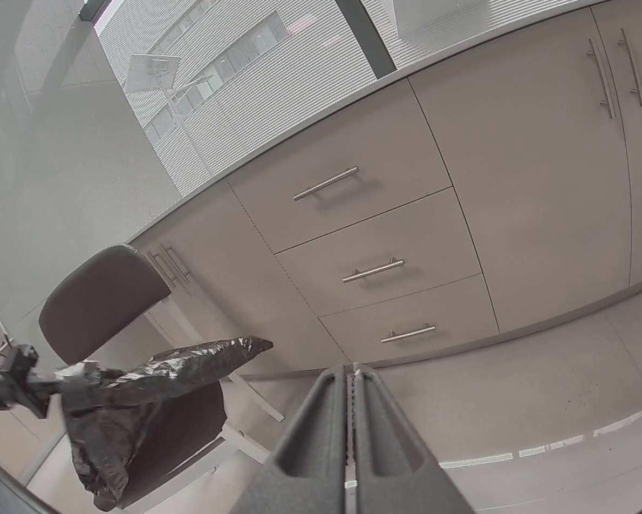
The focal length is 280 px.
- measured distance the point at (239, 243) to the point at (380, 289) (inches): 15
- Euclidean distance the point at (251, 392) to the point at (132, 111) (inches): 57
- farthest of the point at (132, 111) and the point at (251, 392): point at (132, 111)
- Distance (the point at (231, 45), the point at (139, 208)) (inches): 33
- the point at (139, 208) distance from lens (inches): 47
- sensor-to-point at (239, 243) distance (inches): 28
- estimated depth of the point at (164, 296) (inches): 28
